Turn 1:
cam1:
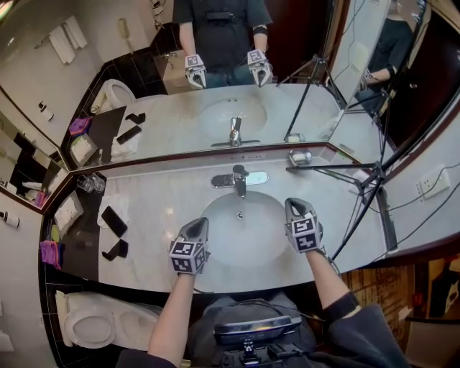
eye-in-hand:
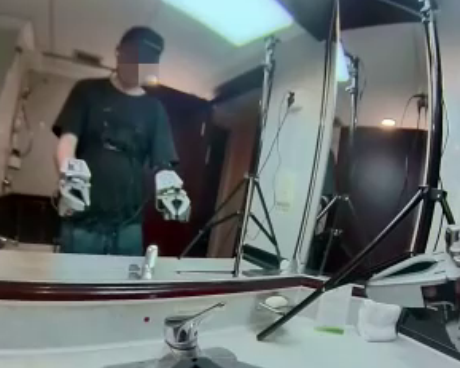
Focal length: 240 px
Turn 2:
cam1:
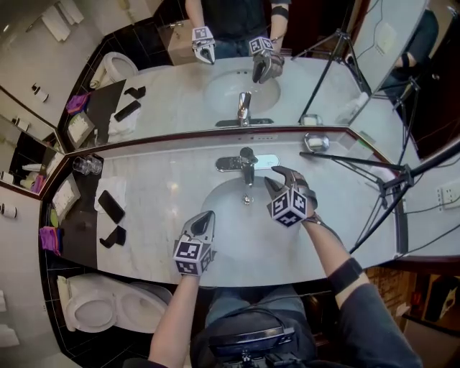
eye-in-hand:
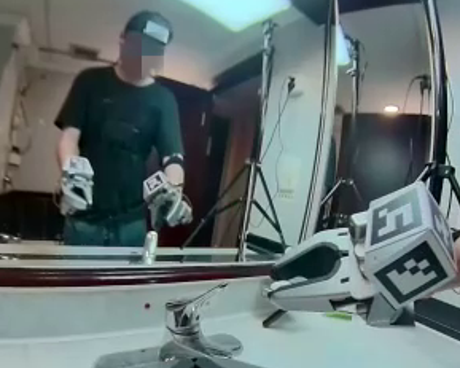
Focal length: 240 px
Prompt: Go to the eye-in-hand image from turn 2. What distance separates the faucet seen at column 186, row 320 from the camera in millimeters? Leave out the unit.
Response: 307

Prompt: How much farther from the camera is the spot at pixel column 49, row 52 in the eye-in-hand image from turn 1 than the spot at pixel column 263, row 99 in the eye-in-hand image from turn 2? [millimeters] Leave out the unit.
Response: 501

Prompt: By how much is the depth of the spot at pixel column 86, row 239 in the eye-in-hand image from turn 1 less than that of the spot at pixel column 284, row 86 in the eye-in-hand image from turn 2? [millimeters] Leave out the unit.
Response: 331

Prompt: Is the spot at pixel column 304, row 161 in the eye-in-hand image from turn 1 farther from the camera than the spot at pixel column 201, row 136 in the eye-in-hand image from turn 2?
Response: No.

